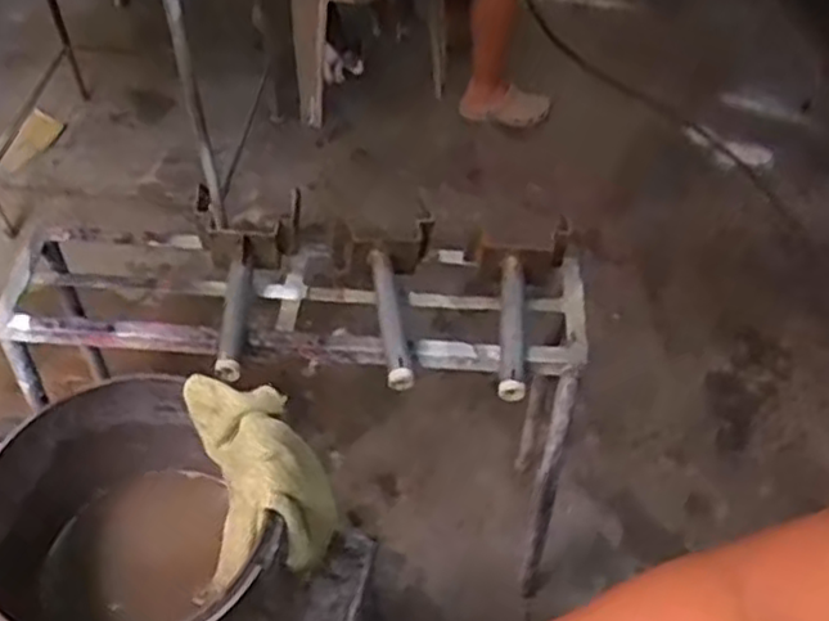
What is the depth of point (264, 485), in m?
0.633
